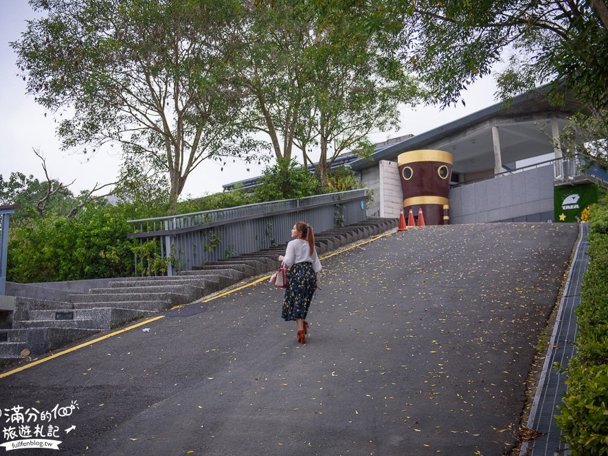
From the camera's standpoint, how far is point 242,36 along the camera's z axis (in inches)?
714

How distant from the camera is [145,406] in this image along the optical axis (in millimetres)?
5882

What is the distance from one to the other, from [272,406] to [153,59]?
14.4 metres

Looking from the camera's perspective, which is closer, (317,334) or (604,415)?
(604,415)

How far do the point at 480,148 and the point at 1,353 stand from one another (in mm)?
33083

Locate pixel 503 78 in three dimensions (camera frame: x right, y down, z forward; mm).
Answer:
(4389, -3279, 12445)

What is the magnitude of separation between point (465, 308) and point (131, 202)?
12.7m

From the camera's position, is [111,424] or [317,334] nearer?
[111,424]

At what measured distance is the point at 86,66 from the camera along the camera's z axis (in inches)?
679

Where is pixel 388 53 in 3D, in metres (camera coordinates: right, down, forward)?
(1.74, -3.60, 11.71)

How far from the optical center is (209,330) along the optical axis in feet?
29.2

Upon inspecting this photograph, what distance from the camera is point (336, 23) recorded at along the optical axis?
1029cm

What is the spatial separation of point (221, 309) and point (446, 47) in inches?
245

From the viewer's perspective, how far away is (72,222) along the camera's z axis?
46.8 ft

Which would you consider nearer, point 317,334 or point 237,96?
point 317,334

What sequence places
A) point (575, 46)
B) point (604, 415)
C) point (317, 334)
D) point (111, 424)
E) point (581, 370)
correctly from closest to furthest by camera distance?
point (604, 415) < point (581, 370) < point (111, 424) < point (575, 46) < point (317, 334)

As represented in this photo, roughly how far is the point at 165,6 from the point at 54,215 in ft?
22.8

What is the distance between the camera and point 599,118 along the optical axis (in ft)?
42.4

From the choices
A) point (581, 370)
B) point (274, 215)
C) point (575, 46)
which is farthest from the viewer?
point (274, 215)

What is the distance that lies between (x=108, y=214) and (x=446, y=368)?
10.1 metres

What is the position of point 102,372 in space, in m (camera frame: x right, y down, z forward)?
(-2.47, 1.78, 7.05)

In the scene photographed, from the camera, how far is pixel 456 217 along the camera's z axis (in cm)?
3209

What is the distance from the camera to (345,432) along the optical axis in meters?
5.02
